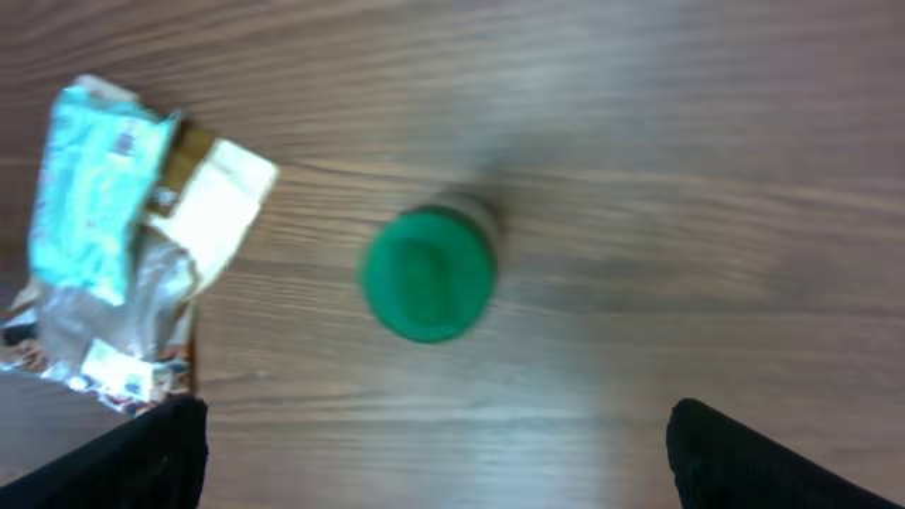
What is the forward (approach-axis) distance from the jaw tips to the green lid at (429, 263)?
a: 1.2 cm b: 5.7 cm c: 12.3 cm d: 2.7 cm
c: 12.3 cm

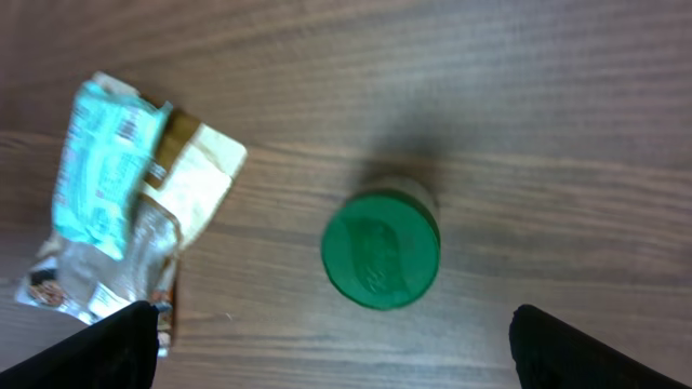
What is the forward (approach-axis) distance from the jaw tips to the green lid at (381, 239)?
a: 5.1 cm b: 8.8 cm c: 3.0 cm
b: 8.8 cm

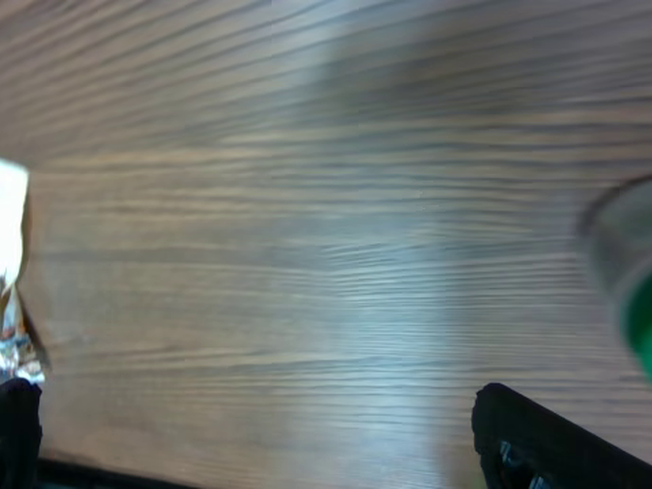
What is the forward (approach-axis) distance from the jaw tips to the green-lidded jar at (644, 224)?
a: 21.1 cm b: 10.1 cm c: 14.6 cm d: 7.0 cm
b: 10.1 cm

